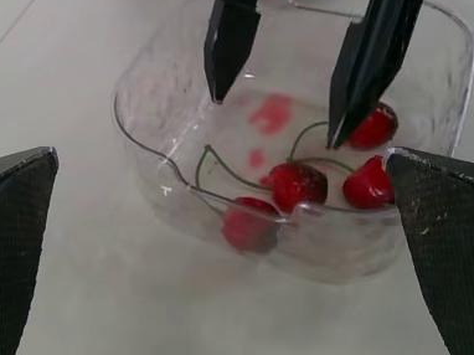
the fruit at column 295, row 183 width across: 3 cm
